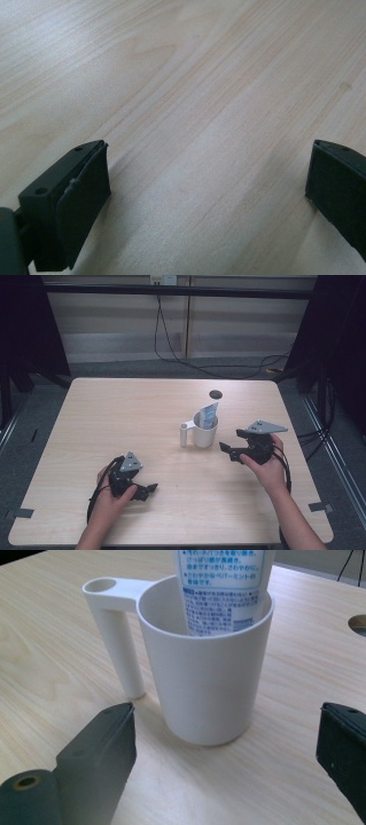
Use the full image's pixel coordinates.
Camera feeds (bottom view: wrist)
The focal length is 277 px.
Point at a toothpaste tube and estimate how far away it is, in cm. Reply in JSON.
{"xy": [223, 588], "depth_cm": 13.5}
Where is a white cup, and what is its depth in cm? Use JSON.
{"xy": [203, 670], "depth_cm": 14.4}
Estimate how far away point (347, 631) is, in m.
0.30
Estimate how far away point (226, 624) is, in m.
0.14
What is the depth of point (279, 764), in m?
0.19
